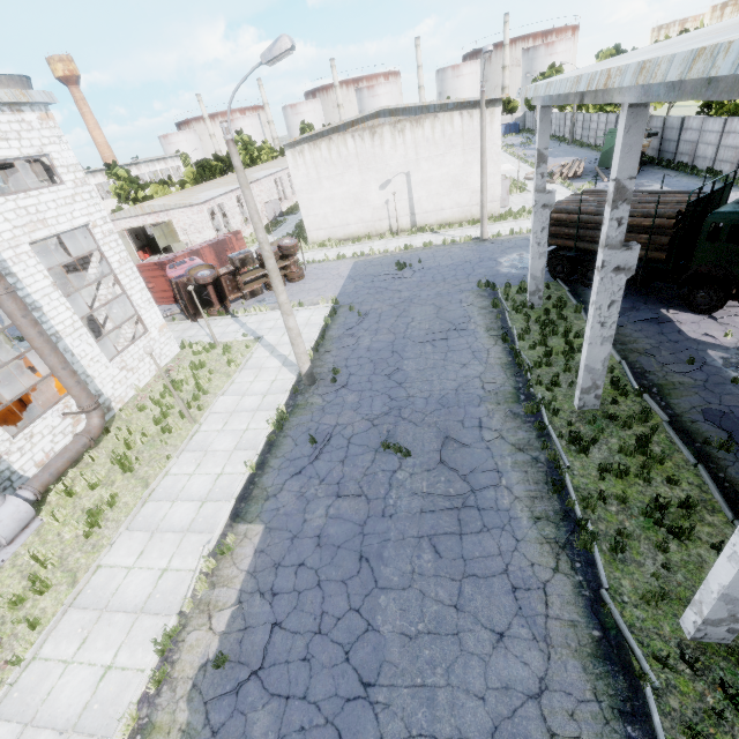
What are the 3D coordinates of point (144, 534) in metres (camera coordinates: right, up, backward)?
(-6.24, -4.57, -10.27)

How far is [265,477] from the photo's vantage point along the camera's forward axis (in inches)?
443

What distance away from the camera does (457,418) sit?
11.8 m

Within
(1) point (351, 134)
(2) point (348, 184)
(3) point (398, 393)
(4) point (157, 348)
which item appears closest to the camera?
(3) point (398, 393)

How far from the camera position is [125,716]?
6.80 meters

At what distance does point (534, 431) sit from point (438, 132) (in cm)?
2537

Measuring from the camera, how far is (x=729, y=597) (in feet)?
18.0

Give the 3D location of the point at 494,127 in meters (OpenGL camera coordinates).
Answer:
(9.04, 17.45, -26.66)

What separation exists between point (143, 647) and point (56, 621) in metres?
2.60

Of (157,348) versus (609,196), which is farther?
(157,348)

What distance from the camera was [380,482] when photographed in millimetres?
10312

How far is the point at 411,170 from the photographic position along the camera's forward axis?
2892 centimetres

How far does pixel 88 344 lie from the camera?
14.9 metres

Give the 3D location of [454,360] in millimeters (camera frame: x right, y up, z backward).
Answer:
(3332, 340, -14508)

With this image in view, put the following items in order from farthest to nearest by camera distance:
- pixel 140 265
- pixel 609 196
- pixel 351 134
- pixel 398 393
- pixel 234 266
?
1. pixel 351 134
2. pixel 140 265
3. pixel 234 266
4. pixel 398 393
5. pixel 609 196

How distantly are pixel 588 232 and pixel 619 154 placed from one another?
978 cm

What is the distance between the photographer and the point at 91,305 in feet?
61.5

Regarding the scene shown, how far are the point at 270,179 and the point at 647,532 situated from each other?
2102 inches

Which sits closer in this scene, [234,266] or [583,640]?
[583,640]

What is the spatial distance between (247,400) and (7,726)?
32.2 ft

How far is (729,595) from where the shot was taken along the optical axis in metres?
5.45

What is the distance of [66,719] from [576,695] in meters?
9.31

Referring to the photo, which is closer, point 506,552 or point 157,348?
point 506,552
